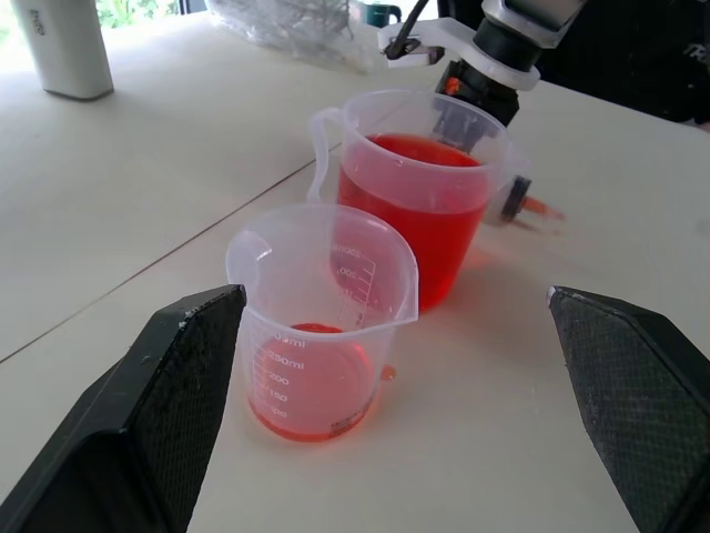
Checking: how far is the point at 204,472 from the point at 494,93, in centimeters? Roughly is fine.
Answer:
approximately 30cm
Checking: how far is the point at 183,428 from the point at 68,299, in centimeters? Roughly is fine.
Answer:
approximately 22cm
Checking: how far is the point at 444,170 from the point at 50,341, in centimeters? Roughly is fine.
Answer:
approximately 22cm
